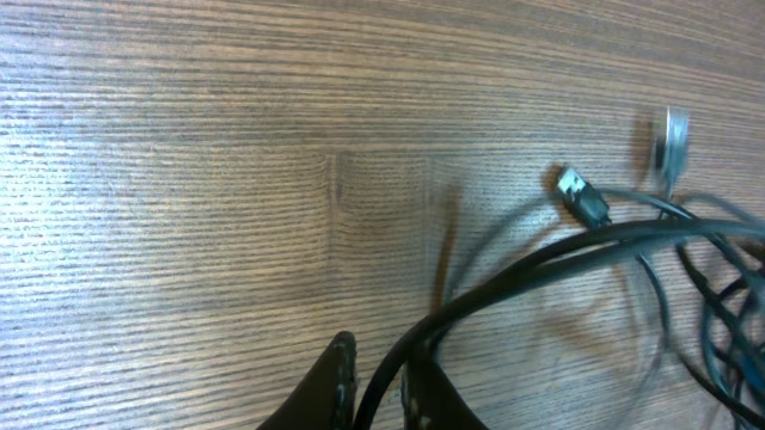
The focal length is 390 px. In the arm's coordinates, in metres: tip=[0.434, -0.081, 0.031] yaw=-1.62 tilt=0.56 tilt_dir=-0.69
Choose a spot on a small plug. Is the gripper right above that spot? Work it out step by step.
Small plug: pixel (586, 203)
Going straight down, the gripper lands at: (337, 310)
Error right in the image ~ 0.110 m
Error up in the image ~ 0.039 m
Image right, in the arm's axes = (cos(yaw), sin(yaw)) = (cos(-1.62), sin(-1.62)) = (-0.049, -0.999)
Image up, in the arm's axes = (-sin(yaw), cos(yaw)) = (0.999, -0.049)
Move = error right * image right + error up * image up = 0.110 * (-0.049, -0.999) + 0.039 * (0.999, -0.049) = (0.034, -0.112) m
New position = tip + move = (0.434, -0.081) + (0.034, -0.112) = (0.468, -0.193) m
Length of the move = sqrt(0.034**2 + (-0.112)**2) = 0.117 m
Lined up (within 0.02 m)? 0.117 >= 0.02, so no
